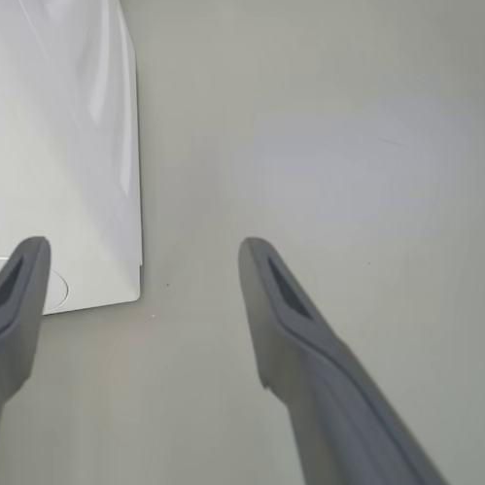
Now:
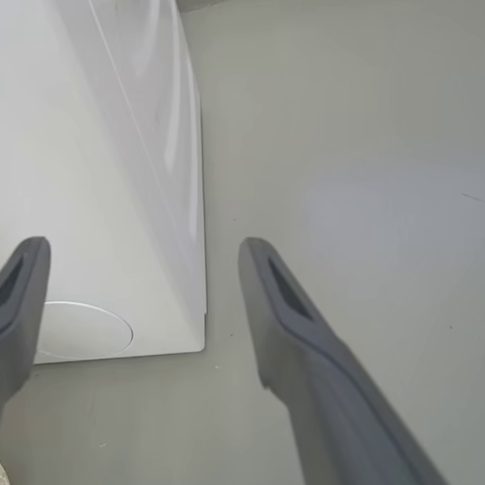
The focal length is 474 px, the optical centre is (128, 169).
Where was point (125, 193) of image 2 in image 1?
[42, 142]
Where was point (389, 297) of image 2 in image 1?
[311, 239]
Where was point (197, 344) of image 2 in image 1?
[133, 295]
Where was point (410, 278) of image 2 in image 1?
[331, 220]
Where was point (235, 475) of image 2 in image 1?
[169, 414]
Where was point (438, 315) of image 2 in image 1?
[356, 253]
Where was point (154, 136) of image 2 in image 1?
[76, 87]
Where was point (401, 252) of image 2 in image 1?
[323, 197]
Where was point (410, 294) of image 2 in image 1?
[331, 235]
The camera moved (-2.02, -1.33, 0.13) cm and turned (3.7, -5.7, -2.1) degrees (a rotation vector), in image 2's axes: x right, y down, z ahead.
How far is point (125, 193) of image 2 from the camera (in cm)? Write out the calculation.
In image 1: (42, 142)
Lens distortion: small
Corrected for the turn = (42, 142) rotated by (-3.7, 5.7, 2.1) degrees = (91, 171)
Parallax in x = 91 - 125 = -34 px
Pixels from centre = 91 - 128 = -37 px
Depth = (focal length * move right - pixels from centre * move ahead) / parallax = (474 * (-2.02) - (-37) * 0.13) / (-34) = (-957.48 - (-4.81)) / (-34) = -952.67 / (-34) = 28.0 cm
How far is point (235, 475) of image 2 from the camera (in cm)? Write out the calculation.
In image 1: (169, 414)
Lens distortion: too large to triangulate
Depth by eye ~ 35.5 cm
